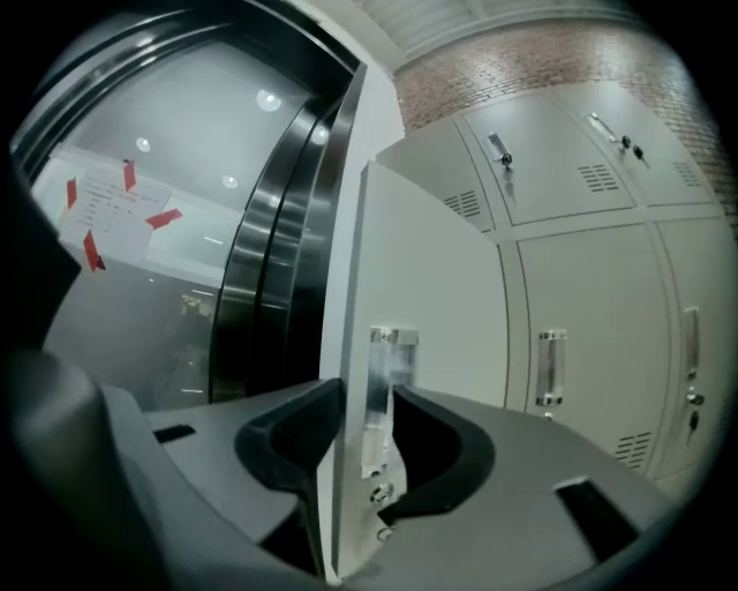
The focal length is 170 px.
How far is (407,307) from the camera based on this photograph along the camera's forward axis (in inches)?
4.81

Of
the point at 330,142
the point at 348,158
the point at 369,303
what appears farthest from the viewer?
the point at 348,158

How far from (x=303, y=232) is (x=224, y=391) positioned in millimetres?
421

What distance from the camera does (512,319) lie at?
221mm

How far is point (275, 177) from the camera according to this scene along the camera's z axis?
0.486 meters

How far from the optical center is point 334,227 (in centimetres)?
38.8

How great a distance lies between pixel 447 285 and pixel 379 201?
90mm

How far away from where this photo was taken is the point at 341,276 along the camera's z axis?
1.283 feet

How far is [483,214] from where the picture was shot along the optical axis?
0.277 meters

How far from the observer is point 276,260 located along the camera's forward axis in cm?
38.3

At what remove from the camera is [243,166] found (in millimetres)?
408

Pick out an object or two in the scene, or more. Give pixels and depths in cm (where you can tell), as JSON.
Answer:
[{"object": "clear handle", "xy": [381, 394]}, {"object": "door", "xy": [426, 276], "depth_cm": 13.4}]

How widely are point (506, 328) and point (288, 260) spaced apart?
404 mm

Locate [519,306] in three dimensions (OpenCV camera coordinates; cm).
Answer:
(22.9, 2.0, 21.7)

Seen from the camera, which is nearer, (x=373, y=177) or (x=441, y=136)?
(x=373, y=177)

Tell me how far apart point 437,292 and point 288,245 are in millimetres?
336

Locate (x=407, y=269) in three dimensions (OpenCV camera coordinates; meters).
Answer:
(0.028, -0.018, 0.127)

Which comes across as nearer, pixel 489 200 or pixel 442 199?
pixel 489 200
